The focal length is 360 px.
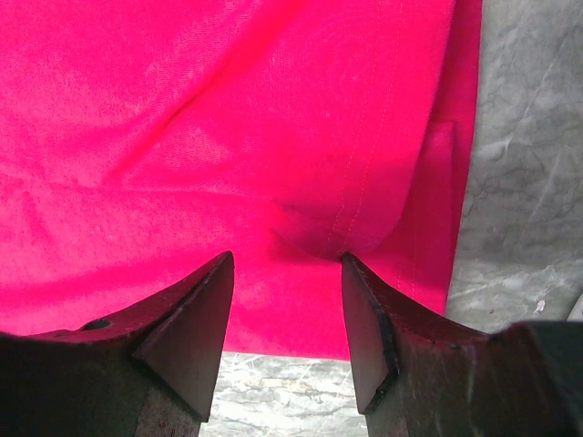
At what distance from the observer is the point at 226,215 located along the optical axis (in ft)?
0.566

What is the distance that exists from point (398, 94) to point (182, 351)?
0.379 ft

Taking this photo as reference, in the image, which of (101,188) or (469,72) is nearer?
(469,72)

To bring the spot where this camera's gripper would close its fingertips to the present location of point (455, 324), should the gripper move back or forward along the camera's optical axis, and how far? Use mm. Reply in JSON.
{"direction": "back", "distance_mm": 72}

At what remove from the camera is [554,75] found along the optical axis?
0.431 ft

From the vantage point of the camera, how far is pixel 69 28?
0.142m

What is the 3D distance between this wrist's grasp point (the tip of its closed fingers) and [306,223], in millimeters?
25

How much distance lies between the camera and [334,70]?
0.452ft

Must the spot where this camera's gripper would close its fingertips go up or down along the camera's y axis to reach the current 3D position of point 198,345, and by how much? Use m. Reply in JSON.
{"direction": "down", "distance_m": 0.017}

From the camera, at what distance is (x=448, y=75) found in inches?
5.27

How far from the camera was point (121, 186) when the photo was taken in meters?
0.169

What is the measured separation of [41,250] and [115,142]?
8.9 cm

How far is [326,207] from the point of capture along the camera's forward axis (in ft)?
0.526

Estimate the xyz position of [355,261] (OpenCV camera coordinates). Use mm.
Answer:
(21, 16, 130)

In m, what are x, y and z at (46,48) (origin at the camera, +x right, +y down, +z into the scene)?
(-0.104, -0.069, 0.146)

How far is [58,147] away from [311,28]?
12.6 cm

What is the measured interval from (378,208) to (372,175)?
1.6cm

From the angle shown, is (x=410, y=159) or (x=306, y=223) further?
(x=306, y=223)

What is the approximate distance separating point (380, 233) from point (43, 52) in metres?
0.162

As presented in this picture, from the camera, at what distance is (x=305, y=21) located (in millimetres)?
131

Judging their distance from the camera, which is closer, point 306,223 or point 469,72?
point 469,72

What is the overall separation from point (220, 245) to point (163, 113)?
67mm

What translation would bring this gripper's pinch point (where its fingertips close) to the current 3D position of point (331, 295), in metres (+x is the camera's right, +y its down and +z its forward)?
(0.022, 0.022, 0.034)

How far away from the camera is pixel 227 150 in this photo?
0.155 meters

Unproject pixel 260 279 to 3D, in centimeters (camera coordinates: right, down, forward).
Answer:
(-2.0, 3.2, 18.4)
